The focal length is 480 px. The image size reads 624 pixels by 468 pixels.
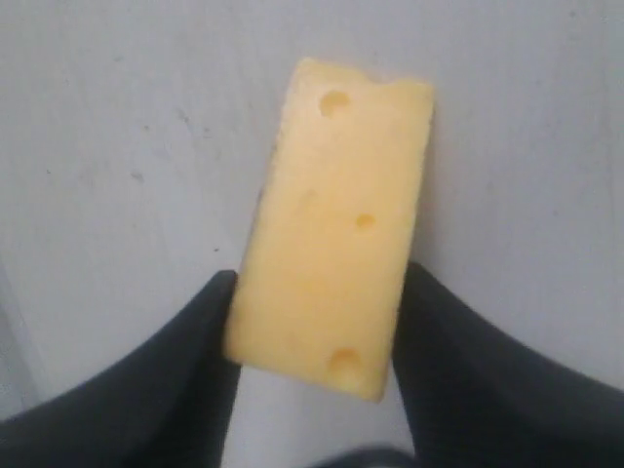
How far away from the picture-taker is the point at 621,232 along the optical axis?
0.402 ft

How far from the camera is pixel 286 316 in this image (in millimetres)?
93

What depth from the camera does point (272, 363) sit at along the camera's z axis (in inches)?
3.14

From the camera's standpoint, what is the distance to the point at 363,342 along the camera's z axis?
0.291ft

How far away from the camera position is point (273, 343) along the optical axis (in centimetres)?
8.9

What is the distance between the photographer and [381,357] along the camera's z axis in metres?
0.081
